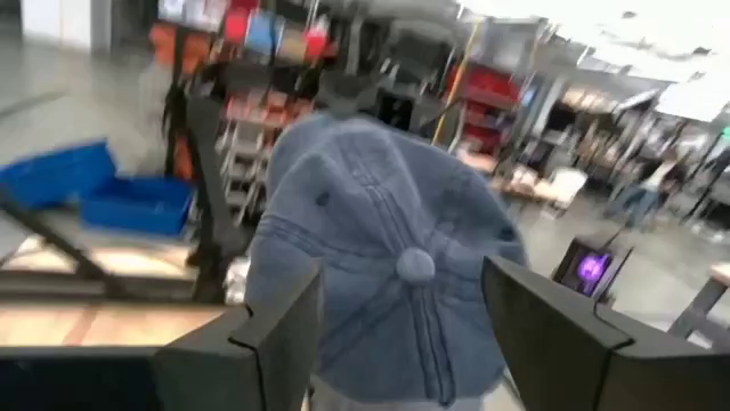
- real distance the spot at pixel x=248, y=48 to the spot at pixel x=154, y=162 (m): 1.20
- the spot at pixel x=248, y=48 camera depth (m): 1.97
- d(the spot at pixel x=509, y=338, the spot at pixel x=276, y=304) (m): 0.06
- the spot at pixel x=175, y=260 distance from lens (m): 0.80
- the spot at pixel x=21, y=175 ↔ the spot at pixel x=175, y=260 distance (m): 1.82
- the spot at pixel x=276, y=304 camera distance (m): 0.07
